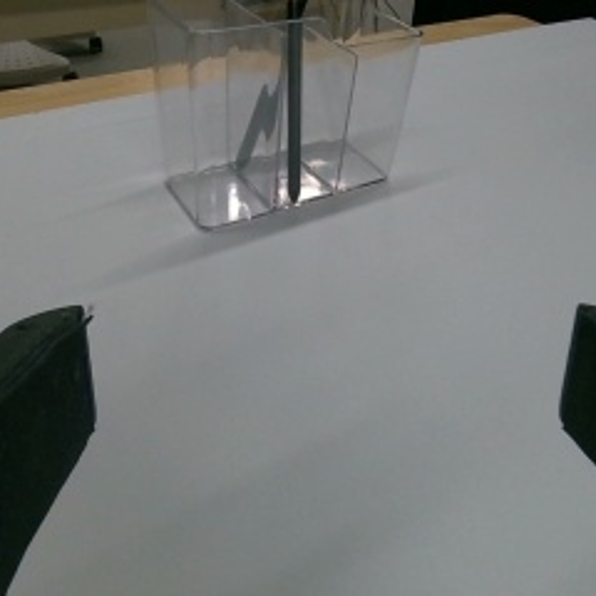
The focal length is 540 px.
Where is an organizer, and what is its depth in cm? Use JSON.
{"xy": [284, 90], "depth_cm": 24.9}
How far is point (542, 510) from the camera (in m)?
0.183
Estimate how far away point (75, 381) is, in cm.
8.4
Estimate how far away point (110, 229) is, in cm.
28.3
